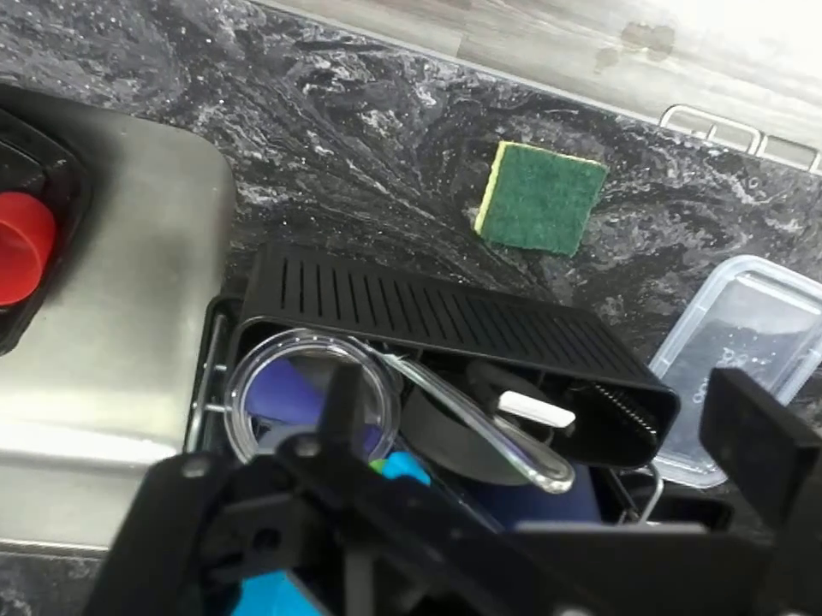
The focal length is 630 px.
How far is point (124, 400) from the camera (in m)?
0.64
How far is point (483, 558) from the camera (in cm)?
8.0
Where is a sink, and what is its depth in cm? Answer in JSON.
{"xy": [149, 222], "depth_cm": 57.6}
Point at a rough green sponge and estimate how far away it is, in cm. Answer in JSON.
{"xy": [544, 201], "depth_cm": 45.4}
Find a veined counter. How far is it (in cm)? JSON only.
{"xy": [362, 180], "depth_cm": 44.4}
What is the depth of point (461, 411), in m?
0.29
